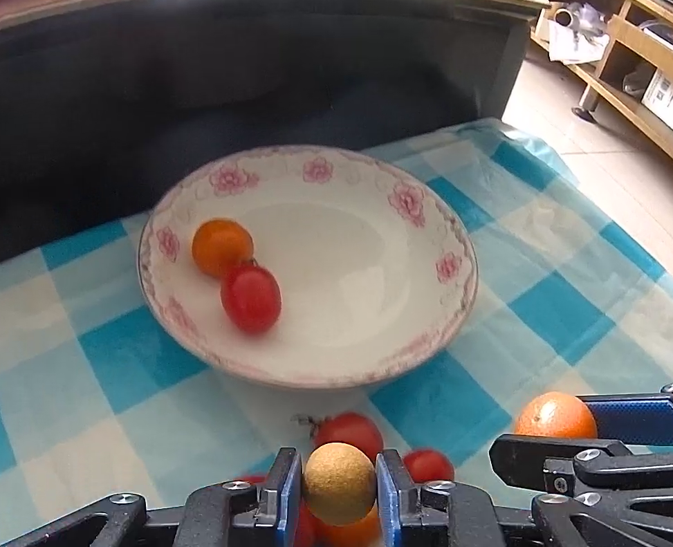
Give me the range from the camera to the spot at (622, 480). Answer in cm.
about 11.7 cm
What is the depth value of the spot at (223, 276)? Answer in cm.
about 26.9 cm
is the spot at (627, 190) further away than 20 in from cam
yes
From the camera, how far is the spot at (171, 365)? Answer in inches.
about 9.6 in
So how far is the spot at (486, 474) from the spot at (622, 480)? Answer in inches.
about 4.5 in
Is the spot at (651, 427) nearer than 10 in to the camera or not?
yes
